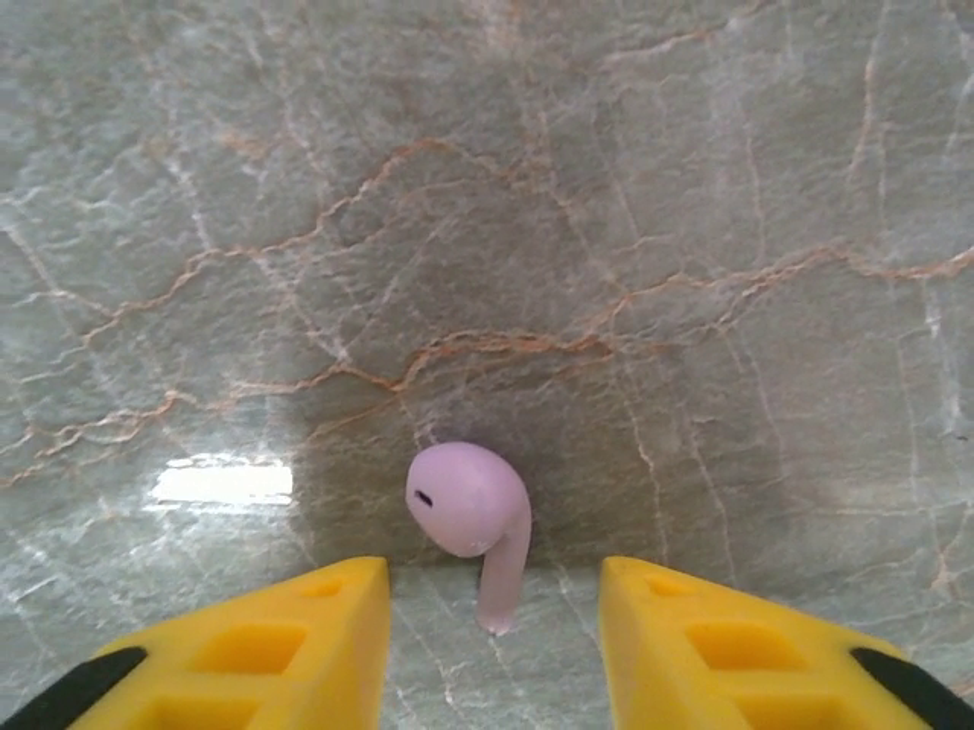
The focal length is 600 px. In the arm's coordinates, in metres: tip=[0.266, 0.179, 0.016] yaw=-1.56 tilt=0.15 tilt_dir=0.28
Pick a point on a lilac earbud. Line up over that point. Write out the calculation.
Lilac earbud: at (464, 499)
Going straight down, the gripper lands at: (495, 583)
Error right in the image ~ -0.004 m
Error up in the image ~ 0.019 m
Image right, in the arm's axes = (cos(yaw), sin(yaw)) = (cos(-1.56), sin(-1.56)) = (0.011, -1.000)
Image up, in the arm's axes = (-sin(yaw), cos(yaw)) = (1.000, 0.011)
Move = error right * image right + error up * image up = -0.004 * (0.011, -1.000) + 0.019 * (1.000, 0.011) = (0.019, 0.004) m
New position = tip + move = (0.266, 0.179) + (0.019, 0.004) = (0.285, 0.183) m
Length of the move = sqrt(0.019**2 + 0.004**2) = 0.019 m
Lined up before moving (within 0.02 m)? 0.019 < 0.02, so yes
